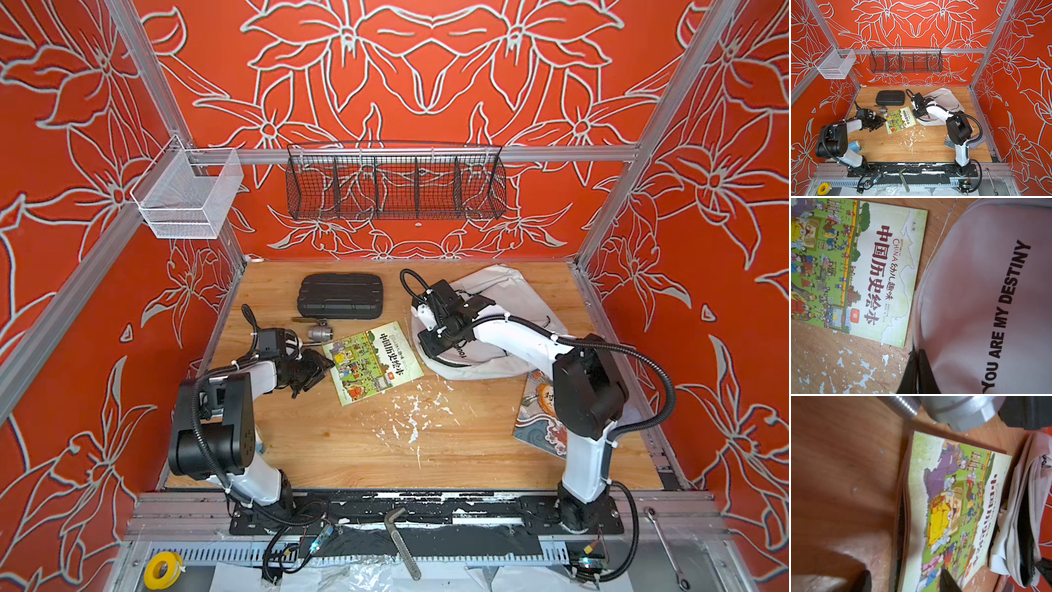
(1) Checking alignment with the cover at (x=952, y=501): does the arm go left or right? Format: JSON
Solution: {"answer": "right"}
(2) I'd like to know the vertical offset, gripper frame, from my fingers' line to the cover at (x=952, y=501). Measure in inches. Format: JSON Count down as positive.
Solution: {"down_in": -0.8}
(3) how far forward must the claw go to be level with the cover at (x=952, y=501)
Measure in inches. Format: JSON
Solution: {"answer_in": 2.2}
